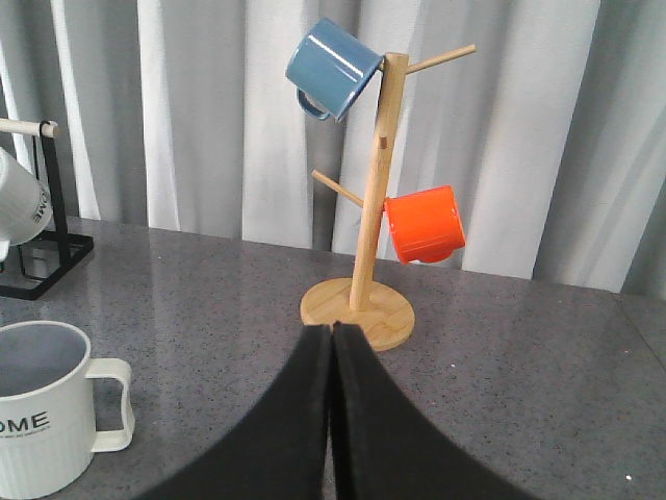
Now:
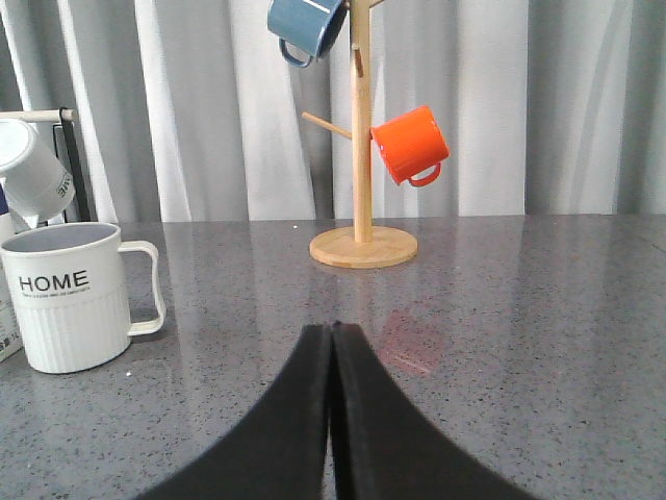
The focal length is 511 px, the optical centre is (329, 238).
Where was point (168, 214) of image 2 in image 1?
[155, 219]
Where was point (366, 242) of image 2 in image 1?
[361, 311]
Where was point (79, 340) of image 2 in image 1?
[36, 474]
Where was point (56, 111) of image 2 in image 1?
[36, 125]
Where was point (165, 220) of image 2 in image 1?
[152, 225]
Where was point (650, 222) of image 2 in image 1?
[656, 316]
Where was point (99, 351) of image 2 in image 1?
[58, 480]
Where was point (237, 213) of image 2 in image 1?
[230, 227]
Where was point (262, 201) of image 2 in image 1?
[258, 220]
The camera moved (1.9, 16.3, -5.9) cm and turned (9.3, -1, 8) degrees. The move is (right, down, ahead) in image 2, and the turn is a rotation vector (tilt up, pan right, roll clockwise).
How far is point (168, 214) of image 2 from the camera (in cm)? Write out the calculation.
Same point in image 1: (155, 219)
Lens distortion: small
Corrected for the turn = (155, 219) rotated by (-9.3, 1, -8) degrees = (168, 326)
Parallax in y = 326 - 214 = 112 px
Pixels from centre = 326 - 238 = 88 px
Depth = (focal length × move down - pixels from centre × move ahead) / parallax = (511 × 16.3 - 88 × (-5.9)) / 112 = (8329.3 - (-519.2)) / 112 = 8848.5 / 112 = 79.0 cm
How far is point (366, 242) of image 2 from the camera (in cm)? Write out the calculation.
Same point in image 1: (361, 311)
Lens distortion: small
Corrected for the turn = (361, 311) rotated by (-9.3, 1, -8) degrees = (387, 392)
Parallax in y = 392 - 242 = 150 px
Pixels from centre = 392 - 238 = 154 px
Depth = (focal length × move down - pixels from centre × move ahead) / parallax = (511 × 16.3 - 154 × (-5.9)) / 150 = (8329.3 - (-908.6)) / 150 = 9237.9 / 150 = 61.6 cm
